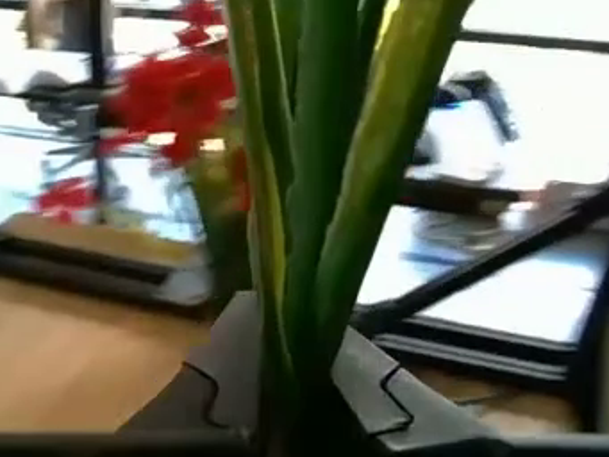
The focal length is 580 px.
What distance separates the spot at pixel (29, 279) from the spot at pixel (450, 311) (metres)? 0.501 m
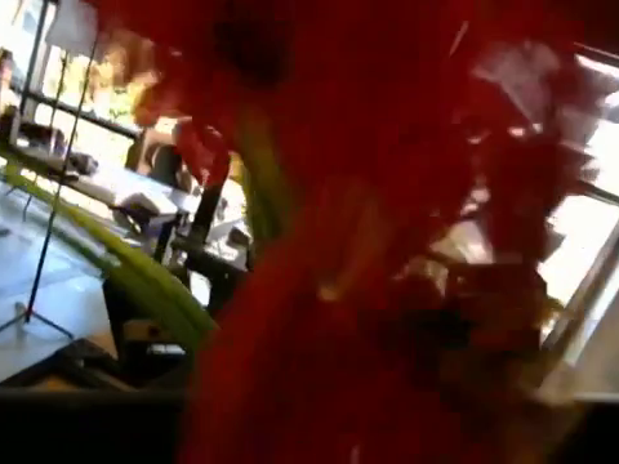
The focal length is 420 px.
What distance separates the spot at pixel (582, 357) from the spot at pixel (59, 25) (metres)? 4.479 m
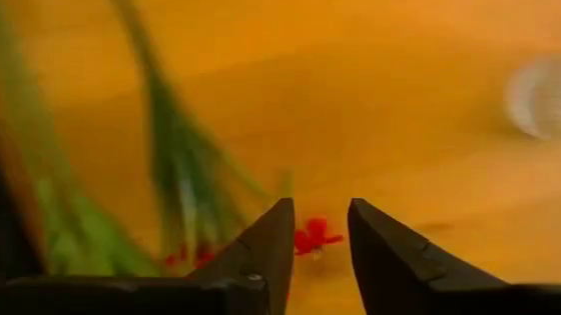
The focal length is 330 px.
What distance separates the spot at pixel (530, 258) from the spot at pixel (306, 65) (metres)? 0.239 m
